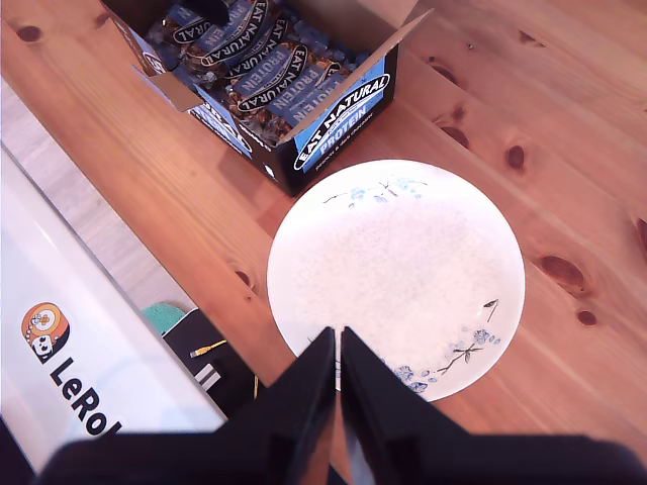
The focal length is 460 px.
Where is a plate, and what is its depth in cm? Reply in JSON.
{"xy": [393, 254], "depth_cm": 38.4}
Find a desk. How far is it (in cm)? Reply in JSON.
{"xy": [566, 131], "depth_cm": 42.4}
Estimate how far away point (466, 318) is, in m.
0.358
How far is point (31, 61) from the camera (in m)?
0.506
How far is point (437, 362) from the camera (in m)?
0.347
